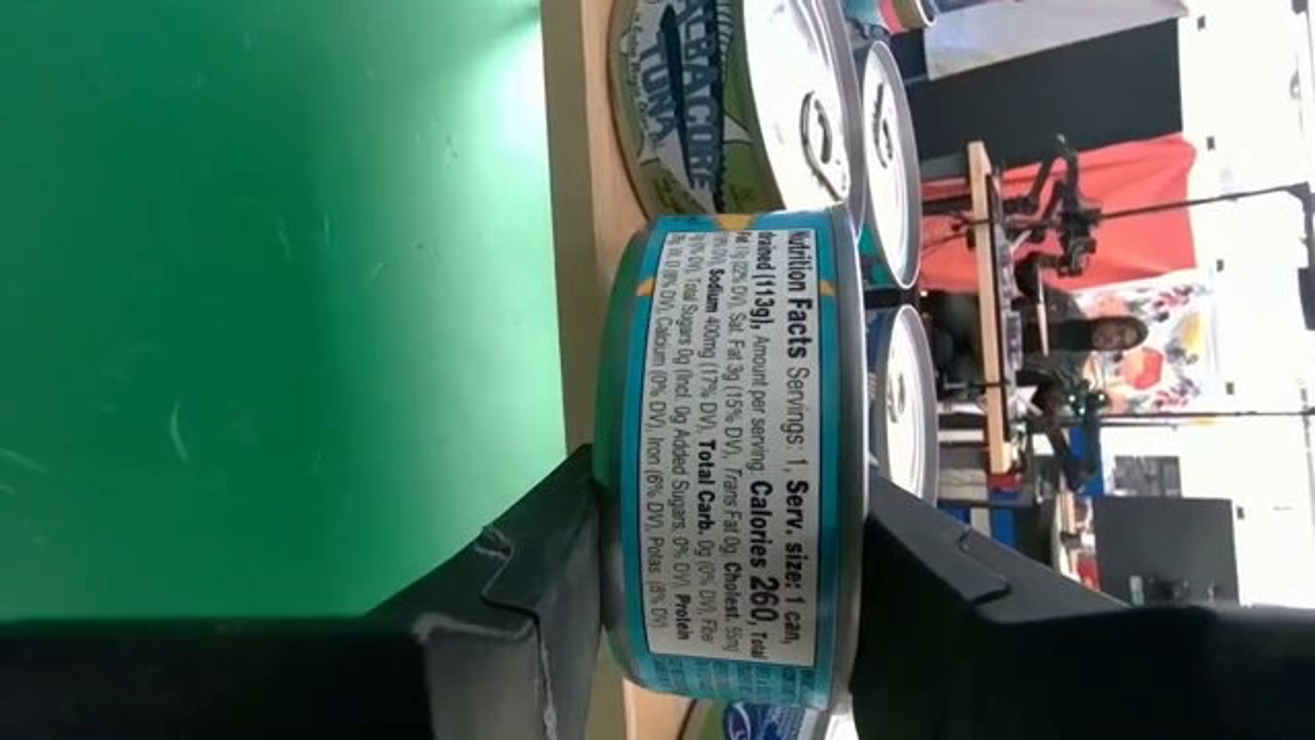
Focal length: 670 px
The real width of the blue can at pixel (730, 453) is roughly 3.3 centimeters.
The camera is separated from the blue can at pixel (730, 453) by 8.1 centimeters.
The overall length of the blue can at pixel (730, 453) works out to 6.8 centimeters.
